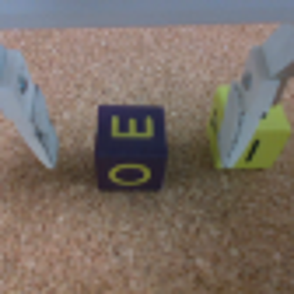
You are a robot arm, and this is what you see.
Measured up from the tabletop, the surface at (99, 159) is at 1 inch.
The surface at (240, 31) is 0 inches above the tabletop.
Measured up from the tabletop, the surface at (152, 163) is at 1 inch.
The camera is 7 inches above the tabletop.
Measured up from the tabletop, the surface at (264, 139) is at 1 inch.
